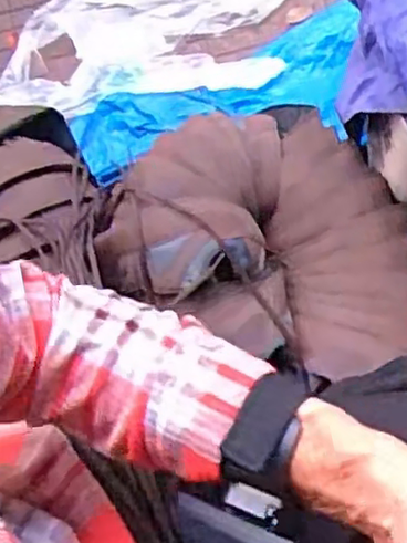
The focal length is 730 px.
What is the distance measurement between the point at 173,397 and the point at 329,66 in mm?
816

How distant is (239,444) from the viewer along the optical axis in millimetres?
321

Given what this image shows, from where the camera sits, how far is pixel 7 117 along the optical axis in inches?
34.75

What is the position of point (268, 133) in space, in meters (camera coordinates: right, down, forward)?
(0.077, -0.165, 0.856)

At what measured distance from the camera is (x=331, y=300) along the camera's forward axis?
785mm

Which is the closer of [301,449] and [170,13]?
[301,449]

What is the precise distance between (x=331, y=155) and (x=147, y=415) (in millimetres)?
551

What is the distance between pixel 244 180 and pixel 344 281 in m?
0.17

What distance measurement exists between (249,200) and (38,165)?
0.24 meters

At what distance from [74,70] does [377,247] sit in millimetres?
560

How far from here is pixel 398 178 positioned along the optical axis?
0.81m

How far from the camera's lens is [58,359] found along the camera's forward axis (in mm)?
360

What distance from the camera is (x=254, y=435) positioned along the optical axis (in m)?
0.32

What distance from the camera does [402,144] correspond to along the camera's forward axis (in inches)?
29.94

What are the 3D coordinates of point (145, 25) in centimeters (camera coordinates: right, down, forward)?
(-9.2, -38.9, 113.7)

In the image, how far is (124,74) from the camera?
109.6cm

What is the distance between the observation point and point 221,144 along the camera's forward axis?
0.85 m

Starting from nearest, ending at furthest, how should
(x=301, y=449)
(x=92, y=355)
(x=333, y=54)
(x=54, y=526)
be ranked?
(x=301, y=449) → (x=92, y=355) → (x=54, y=526) → (x=333, y=54)

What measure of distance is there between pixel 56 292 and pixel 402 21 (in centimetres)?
48.0

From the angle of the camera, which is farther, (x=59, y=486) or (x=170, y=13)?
(x=170, y=13)

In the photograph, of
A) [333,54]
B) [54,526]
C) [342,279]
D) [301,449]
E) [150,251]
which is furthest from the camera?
[333,54]

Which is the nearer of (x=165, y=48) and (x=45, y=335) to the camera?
(x=45, y=335)

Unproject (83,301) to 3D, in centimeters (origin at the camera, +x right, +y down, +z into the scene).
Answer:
(-5.9, 1.4, 37.3)
